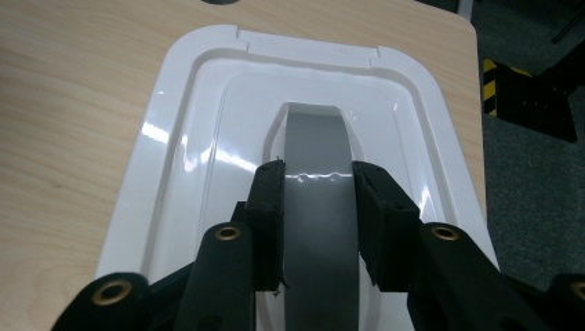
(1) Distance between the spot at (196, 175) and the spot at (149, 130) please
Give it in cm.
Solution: About 3.9 cm.
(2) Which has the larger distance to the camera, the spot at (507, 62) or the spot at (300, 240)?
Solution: The spot at (507, 62).
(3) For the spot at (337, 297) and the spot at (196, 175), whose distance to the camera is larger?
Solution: The spot at (196, 175).
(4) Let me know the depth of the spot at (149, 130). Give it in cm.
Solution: About 17.7 cm.
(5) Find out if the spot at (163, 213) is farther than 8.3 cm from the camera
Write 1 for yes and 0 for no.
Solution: 1
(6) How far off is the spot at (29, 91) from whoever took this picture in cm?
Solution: About 19.5 cm.
